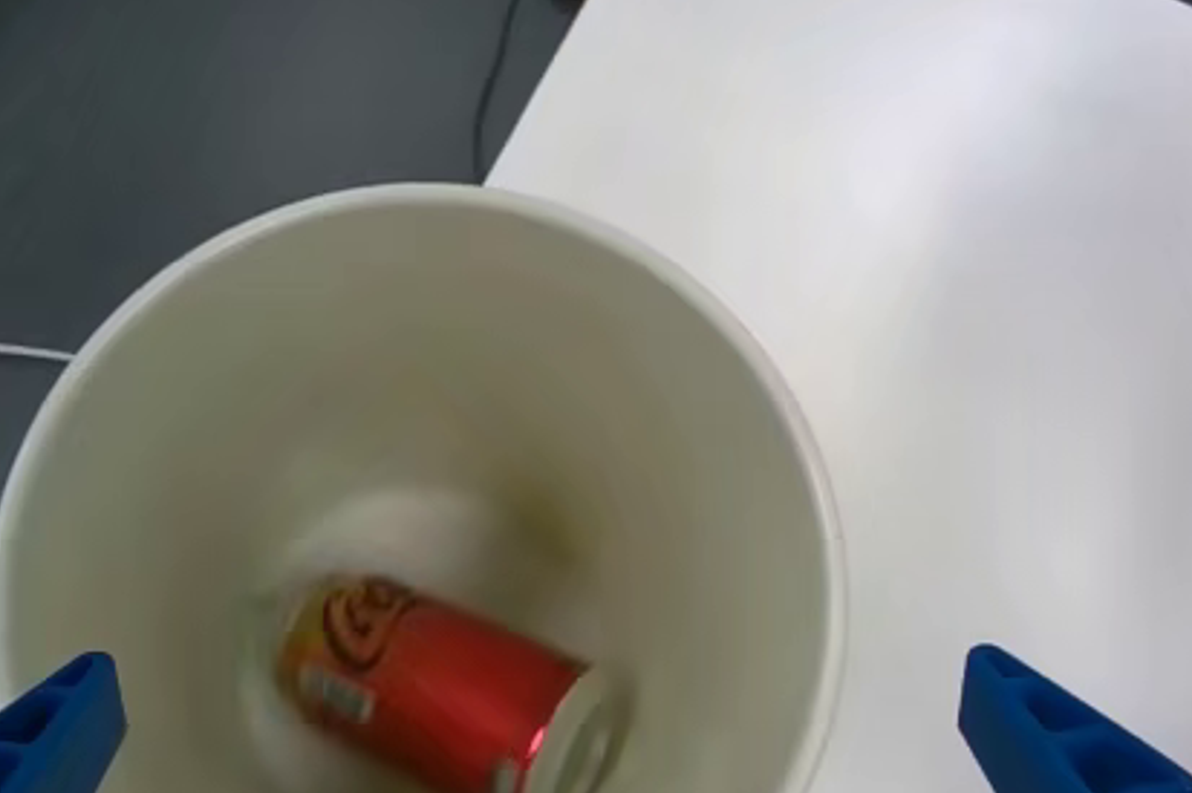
The range from the camera to the green bin at pixel 731,384 is 318 millimetres.
The can at pixel 443,702 has a width of 57 millimetres.
The can at pixel 443,702 has a depth from the camera of 367 millimetres.
Measured end to end, the can at pixel 443,702 is approximately 121 millimetres.
